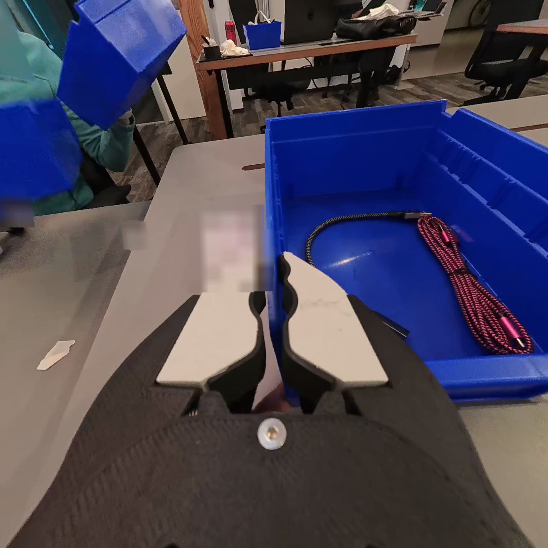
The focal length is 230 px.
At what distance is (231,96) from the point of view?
10.844ft

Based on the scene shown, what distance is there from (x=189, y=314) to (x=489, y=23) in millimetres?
3666

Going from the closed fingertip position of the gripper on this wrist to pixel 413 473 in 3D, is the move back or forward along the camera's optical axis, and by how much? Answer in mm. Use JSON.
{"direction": "back", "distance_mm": 99}

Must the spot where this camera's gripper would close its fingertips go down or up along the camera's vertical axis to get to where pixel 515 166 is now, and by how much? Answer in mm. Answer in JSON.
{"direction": "up", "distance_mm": 79}

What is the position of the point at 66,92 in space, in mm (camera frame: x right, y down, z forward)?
(-265, -232, 293)

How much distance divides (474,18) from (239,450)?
7.144 metres

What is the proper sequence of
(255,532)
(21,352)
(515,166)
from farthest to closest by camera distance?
(21,352)
(515,166)
(255,532)

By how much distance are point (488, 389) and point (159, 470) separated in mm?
160

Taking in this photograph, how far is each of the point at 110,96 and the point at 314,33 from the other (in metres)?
1.739

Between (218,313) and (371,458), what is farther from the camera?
(218,313)

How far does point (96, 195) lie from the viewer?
0.818 m

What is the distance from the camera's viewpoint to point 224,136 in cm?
244.4

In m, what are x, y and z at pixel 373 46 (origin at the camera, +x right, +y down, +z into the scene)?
(0.537, -1.222, 1.237)

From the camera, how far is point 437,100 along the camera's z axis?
262 millimetres

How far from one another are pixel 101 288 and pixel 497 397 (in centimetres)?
52.8

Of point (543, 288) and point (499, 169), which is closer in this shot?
point (543, 288)

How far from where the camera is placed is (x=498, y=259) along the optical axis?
20.4cm

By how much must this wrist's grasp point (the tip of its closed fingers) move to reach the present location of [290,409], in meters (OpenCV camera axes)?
(0.012, 0.106, 0.020)

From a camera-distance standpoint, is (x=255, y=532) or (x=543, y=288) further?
(x=543, y=288)

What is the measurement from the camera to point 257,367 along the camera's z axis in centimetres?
7.4

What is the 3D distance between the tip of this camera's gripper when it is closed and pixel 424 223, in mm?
226

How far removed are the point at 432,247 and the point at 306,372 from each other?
24.9 cm

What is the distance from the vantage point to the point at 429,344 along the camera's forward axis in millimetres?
189

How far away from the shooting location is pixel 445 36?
14.075ft

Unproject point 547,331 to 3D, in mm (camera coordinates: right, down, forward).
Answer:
(200, 42, 168)

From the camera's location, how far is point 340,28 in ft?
4.649

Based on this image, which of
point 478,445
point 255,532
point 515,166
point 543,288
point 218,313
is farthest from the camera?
point 515,166
